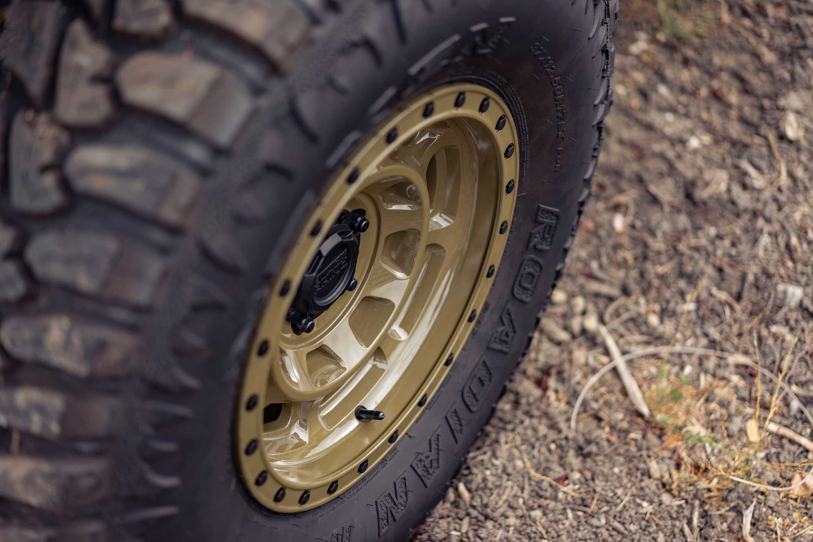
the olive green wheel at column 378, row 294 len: 47.5 cm.
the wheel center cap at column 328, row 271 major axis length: 12.8 cm.
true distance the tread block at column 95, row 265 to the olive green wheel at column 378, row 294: 38.4 cm.
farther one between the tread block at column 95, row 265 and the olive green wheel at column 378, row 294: The olive green wheel.
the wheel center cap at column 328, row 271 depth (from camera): 93.7 cm.
